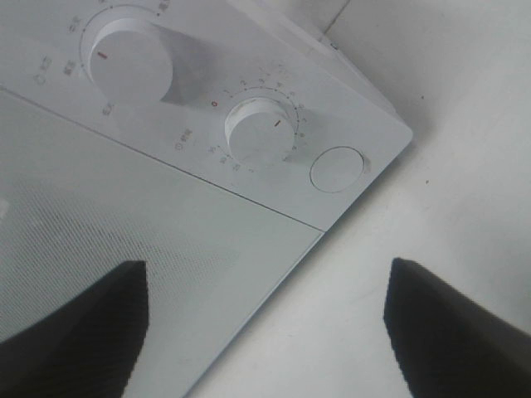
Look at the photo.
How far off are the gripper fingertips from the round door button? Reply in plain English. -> From the end effector fingertips to the round door button it is 0.155 metres.
